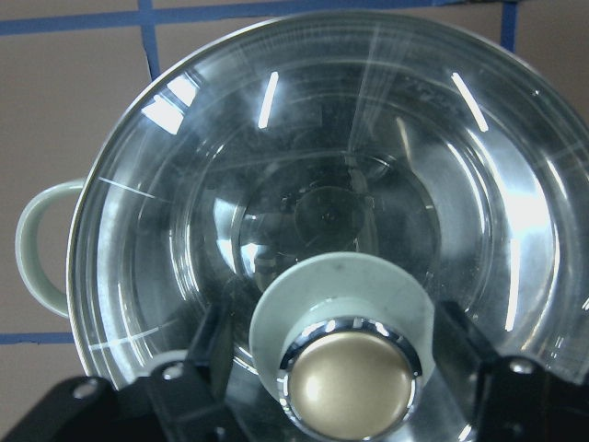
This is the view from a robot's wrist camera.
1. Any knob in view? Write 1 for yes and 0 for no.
1
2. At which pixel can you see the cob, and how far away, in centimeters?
The camera can't see the cob from here.
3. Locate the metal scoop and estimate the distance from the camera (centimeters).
This photo doesn't show any metal scoop.
